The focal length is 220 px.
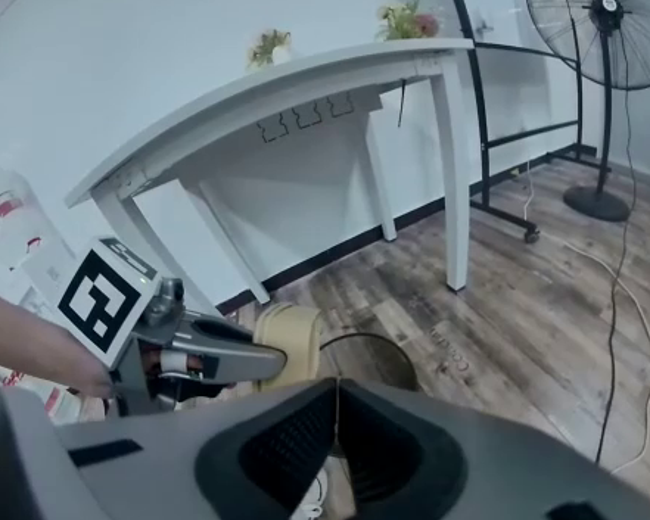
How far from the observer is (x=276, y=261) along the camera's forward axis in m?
1.10

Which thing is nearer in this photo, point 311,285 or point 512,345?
point 512,345

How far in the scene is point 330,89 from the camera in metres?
0.35

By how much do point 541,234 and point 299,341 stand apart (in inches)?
46.96

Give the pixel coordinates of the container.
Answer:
[283, 329]

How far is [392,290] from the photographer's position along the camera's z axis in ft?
2.84

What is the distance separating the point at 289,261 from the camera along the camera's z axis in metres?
1.12

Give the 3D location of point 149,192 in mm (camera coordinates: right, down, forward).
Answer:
(-743, -290, 798)

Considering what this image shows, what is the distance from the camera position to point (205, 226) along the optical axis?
931 mm

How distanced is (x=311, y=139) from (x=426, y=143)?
0.61 meters

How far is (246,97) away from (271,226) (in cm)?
71.5

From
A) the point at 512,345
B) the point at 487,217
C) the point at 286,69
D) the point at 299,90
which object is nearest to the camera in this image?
the point at 286,69

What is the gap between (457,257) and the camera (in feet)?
2.12

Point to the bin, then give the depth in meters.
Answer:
[375,360], 0.564 meters

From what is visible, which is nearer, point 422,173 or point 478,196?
point 422,173

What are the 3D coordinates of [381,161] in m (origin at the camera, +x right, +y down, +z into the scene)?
(0.268, -0.486, 1.016)

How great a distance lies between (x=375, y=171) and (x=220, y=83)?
0.74m

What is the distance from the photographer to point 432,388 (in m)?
0.51

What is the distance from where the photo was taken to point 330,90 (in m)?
0.35
